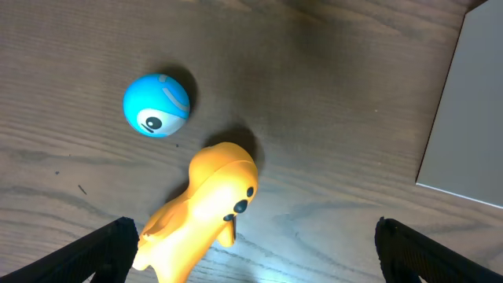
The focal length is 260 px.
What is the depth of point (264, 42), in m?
0.27
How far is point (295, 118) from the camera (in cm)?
27.0
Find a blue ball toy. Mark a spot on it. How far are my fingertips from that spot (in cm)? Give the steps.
Where the fingertips would meet: at (251, 232), depth ~ 9.5 cm
Blue ball toy: at (156, 104), depth ~ 21.6 cm
Forward = object depth - fingertip depth = 21.6 - 9.5 = 12.1 cm
Right of the fingertips ~ -8.2 cm
Down from the fingertips ~ -6.5 cm
Total distance = sqrt(forward**2 + right**2 + down**2) = sqrt(12.1**2 + (-8.2)**2 + (-6.5)**2) = 16.0 cm
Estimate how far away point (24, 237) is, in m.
0.28
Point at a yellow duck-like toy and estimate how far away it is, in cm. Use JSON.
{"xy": [192, 221], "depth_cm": 20.9}
